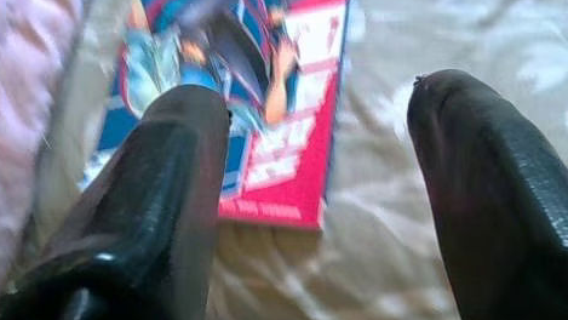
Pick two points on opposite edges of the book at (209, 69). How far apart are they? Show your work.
True size ~ 15.1 cm
Edge pixels: (119, 58), (339, 85)
Size in the image = sqrt((339 - 119)**2 + (85 - 58)**2) = 222 px
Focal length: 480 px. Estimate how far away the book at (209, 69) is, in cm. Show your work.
Distance = focal length * true size / size in the image = 480 * 15.1 / 222 = 32.6 cm
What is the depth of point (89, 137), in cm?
32.1
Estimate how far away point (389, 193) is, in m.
0.302
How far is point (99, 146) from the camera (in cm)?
30.7
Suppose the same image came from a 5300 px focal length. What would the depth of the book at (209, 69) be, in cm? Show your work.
Distance = focal length * true size / size in the image = 5300 * 15.1 / 222 = 360.5 cm
